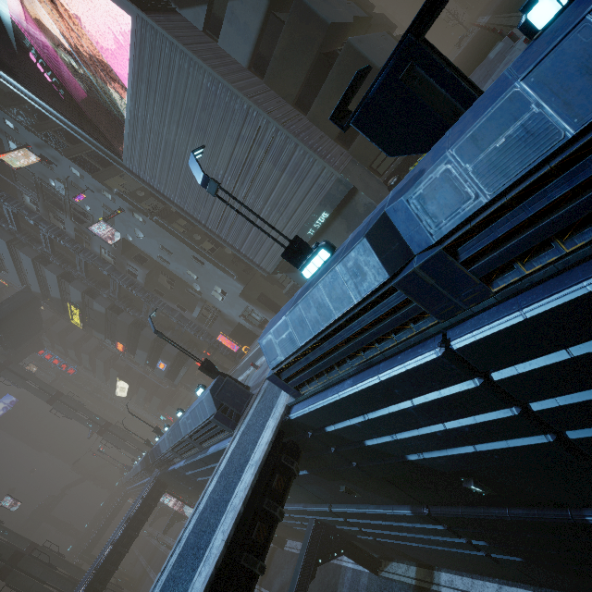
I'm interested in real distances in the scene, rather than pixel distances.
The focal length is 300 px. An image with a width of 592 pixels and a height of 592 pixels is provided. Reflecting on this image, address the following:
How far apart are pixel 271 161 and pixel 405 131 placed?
38.1ft

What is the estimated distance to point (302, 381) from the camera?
8.41 meters

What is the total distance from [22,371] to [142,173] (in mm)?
47243

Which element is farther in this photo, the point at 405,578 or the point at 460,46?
the point at 460,46

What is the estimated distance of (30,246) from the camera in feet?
103

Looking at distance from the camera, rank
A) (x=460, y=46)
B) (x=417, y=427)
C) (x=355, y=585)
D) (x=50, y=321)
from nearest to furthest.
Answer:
(x=417, y=427)
(x=355, y=585)
(x=460, y=46)
(x=50, y=321)

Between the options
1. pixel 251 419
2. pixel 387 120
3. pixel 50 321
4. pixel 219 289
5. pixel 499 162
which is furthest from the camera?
pixel 50 321

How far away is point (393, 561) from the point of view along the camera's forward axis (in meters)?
16.6

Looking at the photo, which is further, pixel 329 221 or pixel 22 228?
pixel 22 228

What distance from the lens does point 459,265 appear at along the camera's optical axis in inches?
176

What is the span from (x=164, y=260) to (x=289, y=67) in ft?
63.8

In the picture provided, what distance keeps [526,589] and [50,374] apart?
307 feet

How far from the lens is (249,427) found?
11.8 m

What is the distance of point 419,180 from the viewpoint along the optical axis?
4.52 meters

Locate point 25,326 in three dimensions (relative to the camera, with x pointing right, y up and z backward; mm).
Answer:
(-38162, -4240, -41750)

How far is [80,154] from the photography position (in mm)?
24984

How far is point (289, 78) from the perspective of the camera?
1577 cm

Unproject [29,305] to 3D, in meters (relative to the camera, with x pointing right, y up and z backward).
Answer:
(-34.71, -1.26, -38.50)

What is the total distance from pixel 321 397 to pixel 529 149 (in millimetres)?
6810

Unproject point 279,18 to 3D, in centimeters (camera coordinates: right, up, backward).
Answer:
(-80, 1374, -1463)

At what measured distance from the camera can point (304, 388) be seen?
868 cm

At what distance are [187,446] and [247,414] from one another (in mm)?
8726
